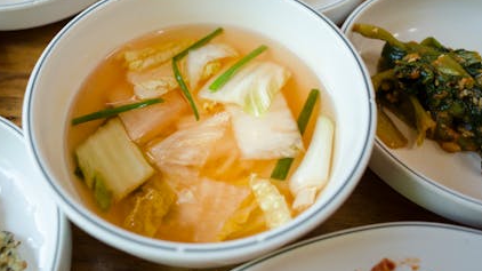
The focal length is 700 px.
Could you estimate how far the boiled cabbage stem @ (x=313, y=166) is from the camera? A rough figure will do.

0.28 m

